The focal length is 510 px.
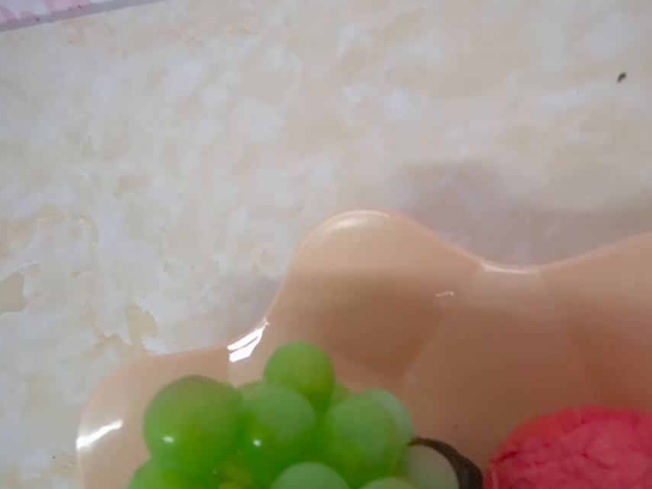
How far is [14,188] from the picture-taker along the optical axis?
37.0cm

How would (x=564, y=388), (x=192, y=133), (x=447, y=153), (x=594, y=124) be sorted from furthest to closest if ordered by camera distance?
(x=192, y=133)
(x=447, y=153)
(x=594, y=124)
(x=564, y=388)

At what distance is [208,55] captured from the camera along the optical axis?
13.50 inches

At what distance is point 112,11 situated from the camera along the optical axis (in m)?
0.420

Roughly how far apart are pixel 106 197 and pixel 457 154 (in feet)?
0.701

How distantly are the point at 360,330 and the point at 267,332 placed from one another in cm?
3.1

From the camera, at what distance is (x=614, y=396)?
0.134 metres

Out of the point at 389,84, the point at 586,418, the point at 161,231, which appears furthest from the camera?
the point at 161,231

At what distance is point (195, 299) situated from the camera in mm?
258

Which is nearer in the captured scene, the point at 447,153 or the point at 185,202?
the point at 447,153

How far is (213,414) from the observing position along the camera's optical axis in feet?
0.359

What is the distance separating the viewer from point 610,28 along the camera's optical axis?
0.231m

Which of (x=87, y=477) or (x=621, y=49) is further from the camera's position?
(x=621, y=49)

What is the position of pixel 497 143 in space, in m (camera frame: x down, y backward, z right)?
(-0.040, -0.228, 0.076)

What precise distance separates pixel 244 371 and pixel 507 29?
7.71 inches

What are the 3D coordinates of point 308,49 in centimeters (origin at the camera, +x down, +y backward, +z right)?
(-10.1, -30.7, -0.9)

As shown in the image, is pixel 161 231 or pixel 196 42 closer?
pixel 161 231

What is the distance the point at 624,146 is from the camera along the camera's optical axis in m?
0.204

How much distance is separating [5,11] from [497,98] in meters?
0.495

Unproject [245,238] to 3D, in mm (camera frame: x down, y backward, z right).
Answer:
(-1, -263, -40)

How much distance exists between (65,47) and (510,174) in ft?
1.199

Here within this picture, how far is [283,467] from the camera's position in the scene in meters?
0.112

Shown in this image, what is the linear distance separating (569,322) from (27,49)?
47.2 cm
